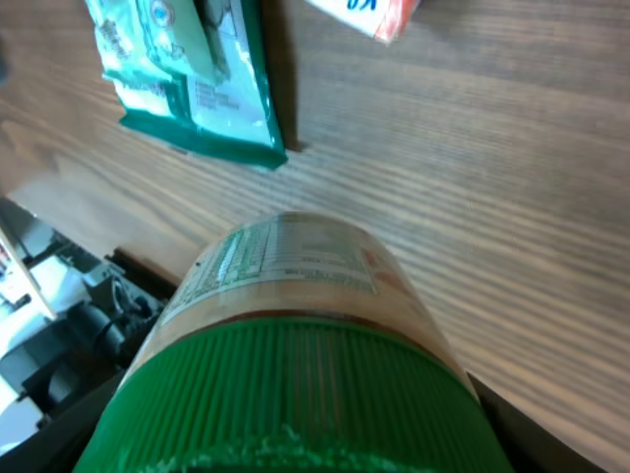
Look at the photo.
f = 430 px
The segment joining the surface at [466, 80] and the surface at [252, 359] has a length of 0.140 meters.
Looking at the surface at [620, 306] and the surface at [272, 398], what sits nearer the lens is the surface at [272, 398].
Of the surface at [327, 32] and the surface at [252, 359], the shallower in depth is the surface at [252, 359].
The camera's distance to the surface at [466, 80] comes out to 0.161 meters.
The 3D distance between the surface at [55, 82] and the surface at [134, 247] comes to 0.190 meters.
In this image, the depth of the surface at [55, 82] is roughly 0.370 meters.
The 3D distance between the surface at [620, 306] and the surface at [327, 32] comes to 0.165 meters.
